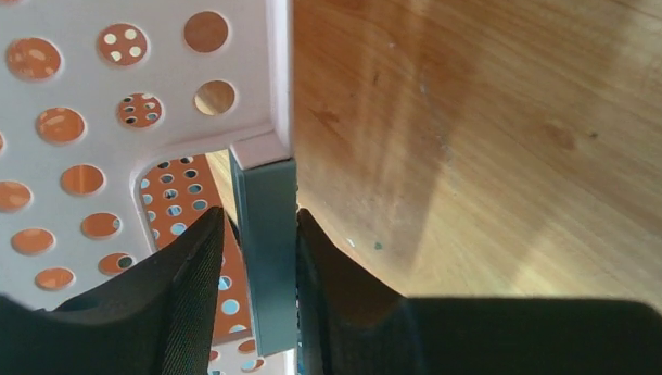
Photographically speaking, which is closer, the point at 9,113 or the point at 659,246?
the point at 9,113

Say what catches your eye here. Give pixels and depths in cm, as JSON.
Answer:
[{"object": "perforated wall", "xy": [38, 30], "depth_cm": 8.3}]

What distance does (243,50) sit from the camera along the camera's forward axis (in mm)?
104

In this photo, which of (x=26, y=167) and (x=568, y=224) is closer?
(x=26, y=167)

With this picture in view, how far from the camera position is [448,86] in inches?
6.02

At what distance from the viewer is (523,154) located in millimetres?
142

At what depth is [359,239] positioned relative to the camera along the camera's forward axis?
24.6 cm

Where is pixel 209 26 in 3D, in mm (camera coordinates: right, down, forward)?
(-27, -36, 100)

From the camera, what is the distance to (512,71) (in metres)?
0.13

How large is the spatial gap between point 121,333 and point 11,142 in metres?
0.07

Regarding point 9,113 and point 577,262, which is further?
point 577,262

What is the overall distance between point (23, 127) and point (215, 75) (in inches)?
1.69

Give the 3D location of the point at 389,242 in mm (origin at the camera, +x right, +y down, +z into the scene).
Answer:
(26, 25, 223)

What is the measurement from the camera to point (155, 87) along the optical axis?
0.328ft

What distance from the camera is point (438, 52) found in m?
0.15

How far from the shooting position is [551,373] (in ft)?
0.11

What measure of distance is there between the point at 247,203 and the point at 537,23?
0.09 meters

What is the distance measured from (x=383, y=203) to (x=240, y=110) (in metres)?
0.11
